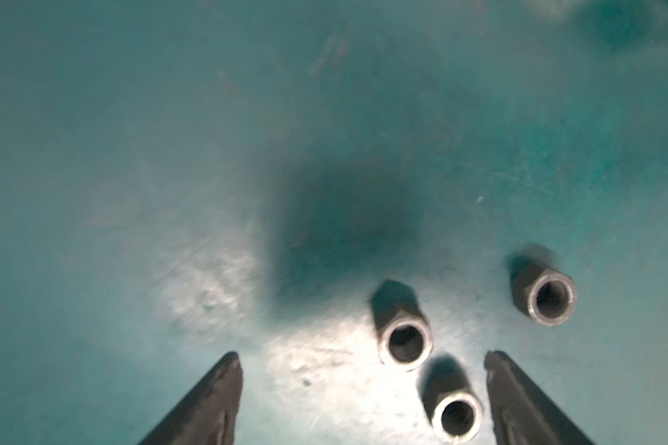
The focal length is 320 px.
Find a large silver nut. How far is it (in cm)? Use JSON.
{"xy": [542, 288], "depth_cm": 13.3}
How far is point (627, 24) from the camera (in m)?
0.136
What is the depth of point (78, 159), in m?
0.115
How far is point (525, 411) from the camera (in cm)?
7.4
